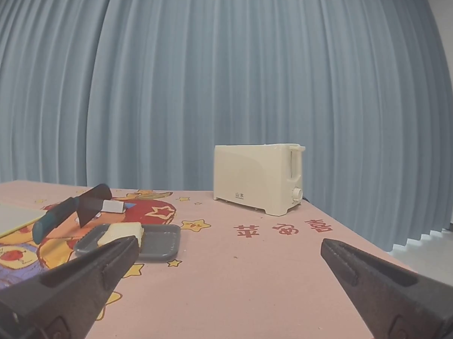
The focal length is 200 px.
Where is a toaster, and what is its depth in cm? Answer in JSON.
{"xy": [252, 176], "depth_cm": 44.5}
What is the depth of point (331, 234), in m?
0.301
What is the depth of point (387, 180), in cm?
119.6
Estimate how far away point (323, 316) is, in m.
0.133
